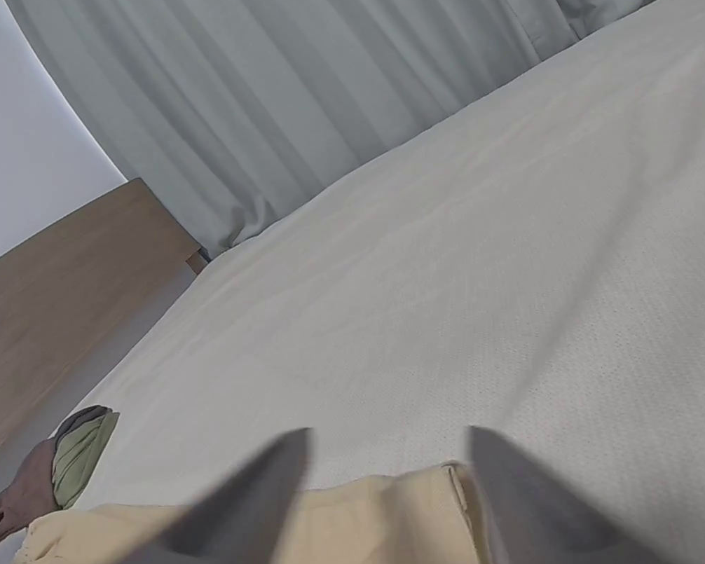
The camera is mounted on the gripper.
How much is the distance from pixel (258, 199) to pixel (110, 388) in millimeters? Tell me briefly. It comes to 789 mm.
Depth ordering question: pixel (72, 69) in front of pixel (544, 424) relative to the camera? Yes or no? No.
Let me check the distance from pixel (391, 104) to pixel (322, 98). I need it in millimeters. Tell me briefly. Close to 218 mm.
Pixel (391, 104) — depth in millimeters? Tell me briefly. It's roughly 962 mm from the lens.
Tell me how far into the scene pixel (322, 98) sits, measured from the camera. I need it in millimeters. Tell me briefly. Looks like 1019 mm.
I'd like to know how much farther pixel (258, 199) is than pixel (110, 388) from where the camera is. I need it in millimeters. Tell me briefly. The gap is 521 mm.
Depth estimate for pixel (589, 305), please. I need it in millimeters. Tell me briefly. Estimated at 152 mm.
